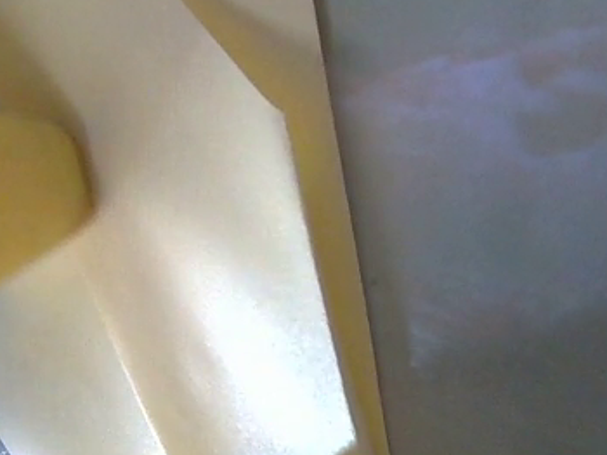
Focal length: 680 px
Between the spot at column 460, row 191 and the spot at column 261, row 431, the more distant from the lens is the spot at column 261, row 431.
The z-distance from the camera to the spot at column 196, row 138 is 83 millimetres.
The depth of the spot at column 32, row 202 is 89 millimetres.
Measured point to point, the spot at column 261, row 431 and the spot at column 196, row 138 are 38 millimetres apart.
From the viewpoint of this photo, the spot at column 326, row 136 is 72 millimetres away.
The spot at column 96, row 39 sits 91 millimetres from the camera.
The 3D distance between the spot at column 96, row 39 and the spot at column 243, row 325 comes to 43 millimetres.
